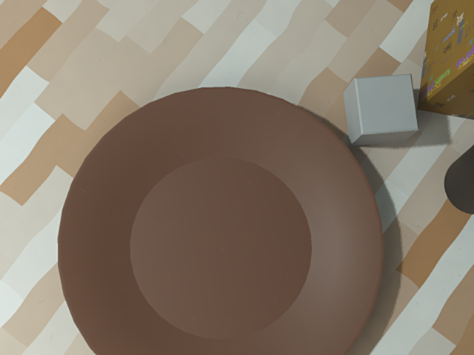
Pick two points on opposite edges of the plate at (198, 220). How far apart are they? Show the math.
Physical size ≈ 24.4 cm
Edge pixels: (60, 220), (381, 220)
Size in the image = 381 - 60 = 321 px
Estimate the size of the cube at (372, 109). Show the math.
Physical size ≈ 5.7 cm
Edge pixels: (346, 112), (416, 106)
Size in the image = sqrt((416 - 346)^2 + (112 - 106)^2) = 70 px
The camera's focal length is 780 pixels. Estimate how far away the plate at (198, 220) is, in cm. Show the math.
Distance from the camera = focal length * physical size / size in the image = 780 * 24.4 / 321 = 59.3 cm
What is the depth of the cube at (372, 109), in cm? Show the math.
Distance from the camera = focal length * physical size / size in the image = 780 * 5.7 / 70 = 63.5 cm
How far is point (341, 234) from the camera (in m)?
0.61
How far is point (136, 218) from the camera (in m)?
0.61
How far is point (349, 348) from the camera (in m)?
0.58
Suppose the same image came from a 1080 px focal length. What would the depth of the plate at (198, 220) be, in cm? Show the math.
Distance from the camera = focal length * physical size / size in the image = 1080 * 24.4 / 321 = 82.1 cm
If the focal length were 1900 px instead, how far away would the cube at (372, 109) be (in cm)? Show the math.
Distance from the camera = focal length * physical size / size in the image = 1900 * 5.7 / 70 = 154.7 cm
